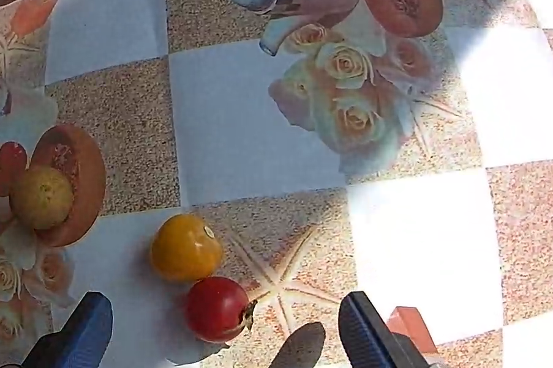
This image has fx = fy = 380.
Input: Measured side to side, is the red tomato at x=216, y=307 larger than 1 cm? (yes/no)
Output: Yes
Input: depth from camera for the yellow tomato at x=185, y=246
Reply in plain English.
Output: 12.3 cm from the camera.
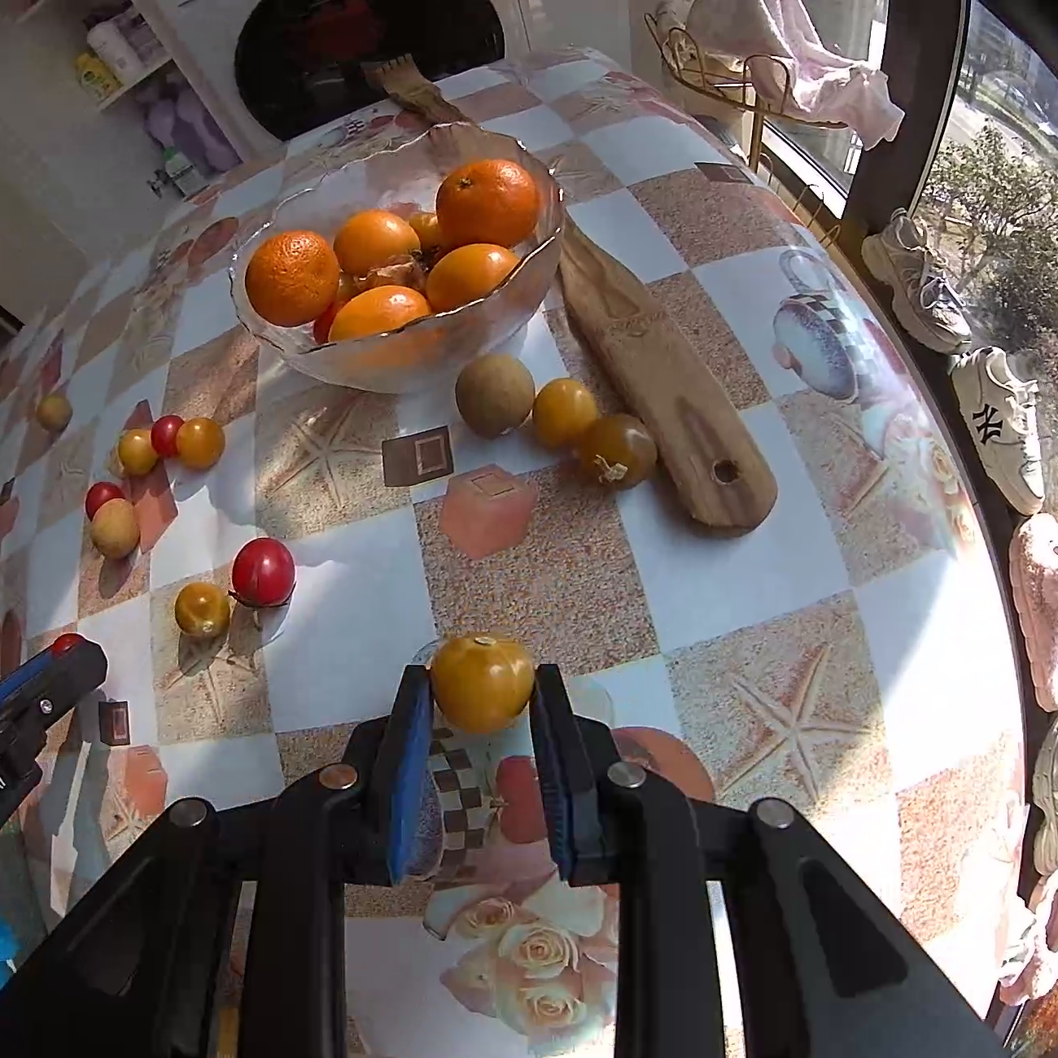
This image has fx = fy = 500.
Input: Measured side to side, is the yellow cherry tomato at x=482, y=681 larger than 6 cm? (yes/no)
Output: No
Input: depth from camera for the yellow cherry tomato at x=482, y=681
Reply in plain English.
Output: 11.0 cm from the camera.
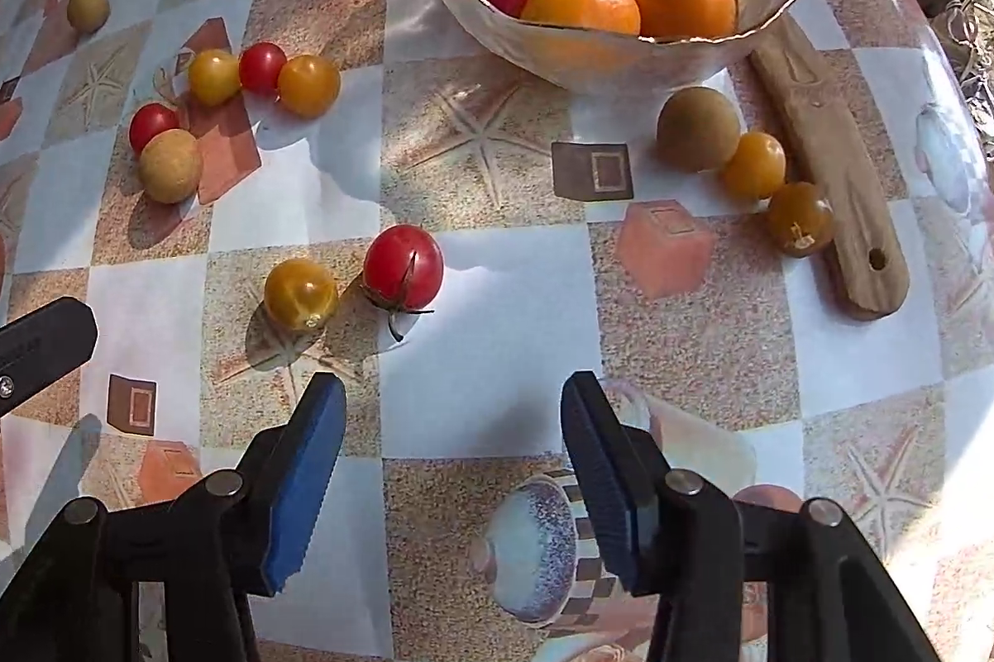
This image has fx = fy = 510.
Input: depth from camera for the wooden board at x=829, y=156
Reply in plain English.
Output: 13.2 cm from the camera.
